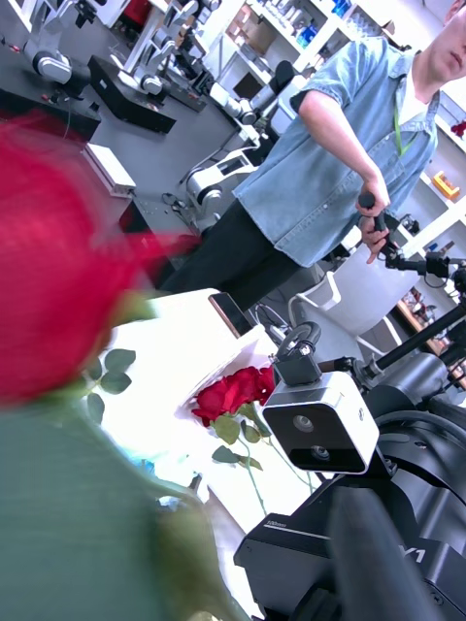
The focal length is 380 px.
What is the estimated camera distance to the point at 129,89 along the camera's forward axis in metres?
3.33

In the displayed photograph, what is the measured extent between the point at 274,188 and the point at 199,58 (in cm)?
109.4

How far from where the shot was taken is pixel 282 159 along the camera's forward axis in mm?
1124

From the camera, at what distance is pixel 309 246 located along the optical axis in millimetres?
1228

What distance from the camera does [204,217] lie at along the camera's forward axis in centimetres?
215.4

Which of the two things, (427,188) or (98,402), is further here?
(427,188)

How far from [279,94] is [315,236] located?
3.633ft

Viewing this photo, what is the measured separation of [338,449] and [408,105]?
112.0 cm

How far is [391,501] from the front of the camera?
183 mm

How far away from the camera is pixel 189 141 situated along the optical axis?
408.6 cm

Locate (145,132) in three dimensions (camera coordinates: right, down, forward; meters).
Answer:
(-0.773, -1.612, 3.415)

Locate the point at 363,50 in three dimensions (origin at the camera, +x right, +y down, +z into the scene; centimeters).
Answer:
(33.1, -65.1, 94.1)

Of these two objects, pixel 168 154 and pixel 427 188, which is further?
pixel 427 188

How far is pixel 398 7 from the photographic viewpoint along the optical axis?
14.104 feet

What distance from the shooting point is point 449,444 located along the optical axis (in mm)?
217

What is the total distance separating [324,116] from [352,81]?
13.4 centimetres

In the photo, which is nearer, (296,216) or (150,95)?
(296,216)
